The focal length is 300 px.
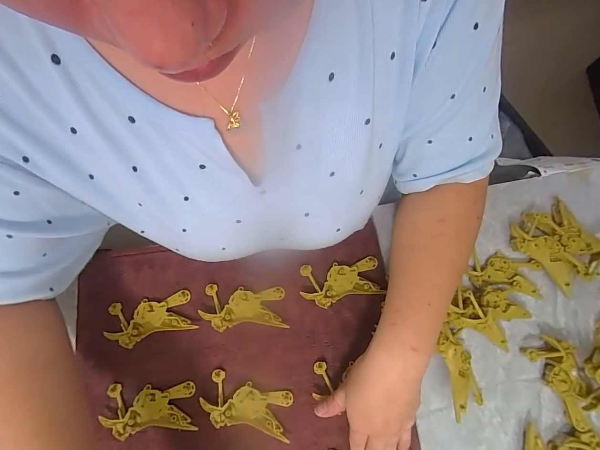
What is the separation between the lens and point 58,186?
0.782 feet

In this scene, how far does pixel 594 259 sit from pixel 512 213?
0.106 metres

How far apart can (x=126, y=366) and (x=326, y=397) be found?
0.797ft

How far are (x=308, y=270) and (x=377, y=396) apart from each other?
15.8cm

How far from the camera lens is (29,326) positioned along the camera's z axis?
28.0cm

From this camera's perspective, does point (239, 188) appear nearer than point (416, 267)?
Yes

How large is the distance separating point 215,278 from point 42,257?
17.0 centimetres

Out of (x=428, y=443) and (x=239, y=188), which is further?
(x=428, y=443)

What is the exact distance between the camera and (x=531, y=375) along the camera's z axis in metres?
0.369

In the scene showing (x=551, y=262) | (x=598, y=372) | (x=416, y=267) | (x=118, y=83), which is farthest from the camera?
(x=551, y=262)

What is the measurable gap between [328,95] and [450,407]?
37.5 centimetres

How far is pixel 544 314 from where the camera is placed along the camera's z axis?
0.387m

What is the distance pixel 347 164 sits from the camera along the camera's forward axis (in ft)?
0.829

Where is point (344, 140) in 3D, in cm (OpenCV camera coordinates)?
(3.5, -6.6, 23.6)

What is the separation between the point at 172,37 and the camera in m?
0.189

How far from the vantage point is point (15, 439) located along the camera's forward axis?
22.2 centimetres

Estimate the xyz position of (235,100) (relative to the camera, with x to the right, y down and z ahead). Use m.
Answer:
(-0.044, -0.085, 0.207)

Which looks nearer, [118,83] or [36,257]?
[118,83]

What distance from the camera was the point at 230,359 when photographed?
1.192 ft

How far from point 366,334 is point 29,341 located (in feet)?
1.114

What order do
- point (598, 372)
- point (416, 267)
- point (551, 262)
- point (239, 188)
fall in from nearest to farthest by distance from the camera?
point (239, 188), point (416, 267), point (598, 372), point (551, 262)

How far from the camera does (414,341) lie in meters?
0.271

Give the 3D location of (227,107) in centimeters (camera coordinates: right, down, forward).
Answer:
(-5.0, -8.1, 20.8)
